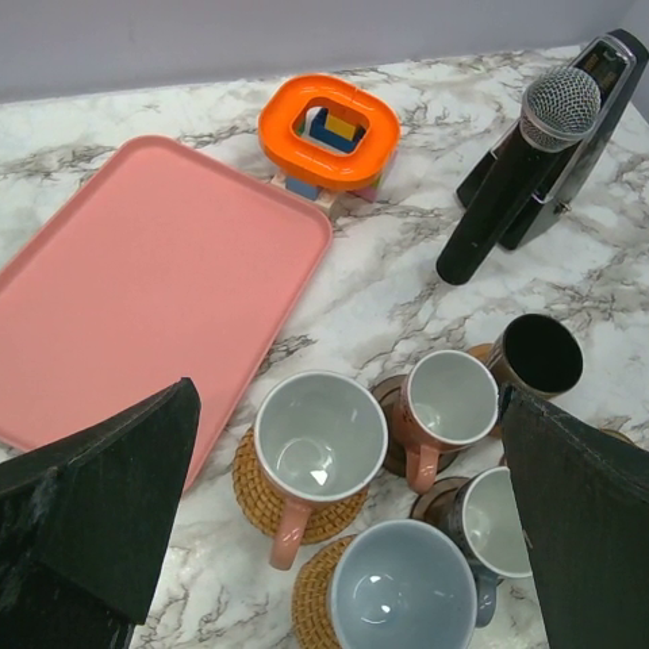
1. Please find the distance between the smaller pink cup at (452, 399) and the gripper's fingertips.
It measures 26.9 centimeters.
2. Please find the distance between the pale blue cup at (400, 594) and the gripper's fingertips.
It measures 26.1 centimeters.
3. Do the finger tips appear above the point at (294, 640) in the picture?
Yes.
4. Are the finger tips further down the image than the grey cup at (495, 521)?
No.
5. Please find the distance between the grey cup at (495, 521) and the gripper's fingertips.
It measures 26.0 centimeters.
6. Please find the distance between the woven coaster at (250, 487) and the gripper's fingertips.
It measures 28.1 centimeters.
